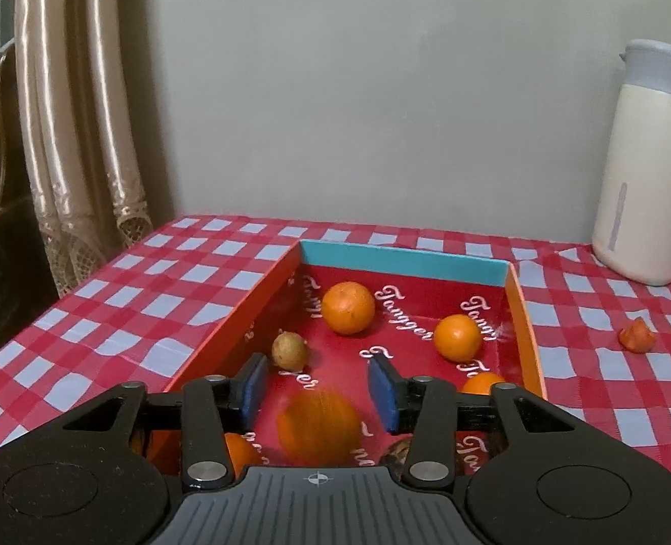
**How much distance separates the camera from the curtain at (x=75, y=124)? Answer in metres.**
0.440 m

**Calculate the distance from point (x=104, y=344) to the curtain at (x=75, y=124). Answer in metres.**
0.388 m

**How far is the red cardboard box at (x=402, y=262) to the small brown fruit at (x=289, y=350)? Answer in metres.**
0.107 m

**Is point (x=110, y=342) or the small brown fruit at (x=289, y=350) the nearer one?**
the small brown fruit at (x=289, y=350)

